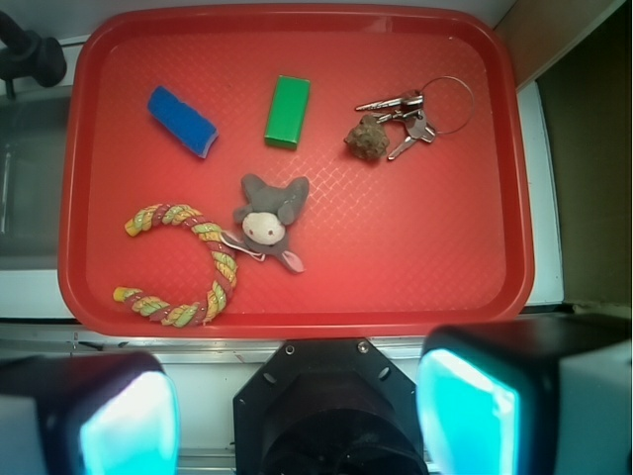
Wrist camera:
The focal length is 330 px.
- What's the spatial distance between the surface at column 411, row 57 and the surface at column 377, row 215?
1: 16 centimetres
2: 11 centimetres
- 1
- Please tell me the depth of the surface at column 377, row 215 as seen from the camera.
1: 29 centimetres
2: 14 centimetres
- 1
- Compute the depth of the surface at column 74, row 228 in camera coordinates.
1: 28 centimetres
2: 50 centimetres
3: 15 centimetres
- 1
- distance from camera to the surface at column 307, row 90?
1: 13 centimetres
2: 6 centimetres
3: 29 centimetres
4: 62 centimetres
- 3
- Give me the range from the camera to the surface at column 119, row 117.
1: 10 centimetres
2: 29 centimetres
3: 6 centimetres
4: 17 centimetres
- 2
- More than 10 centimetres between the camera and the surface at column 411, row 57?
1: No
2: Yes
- 2
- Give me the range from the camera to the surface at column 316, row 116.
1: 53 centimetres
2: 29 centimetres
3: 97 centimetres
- 2
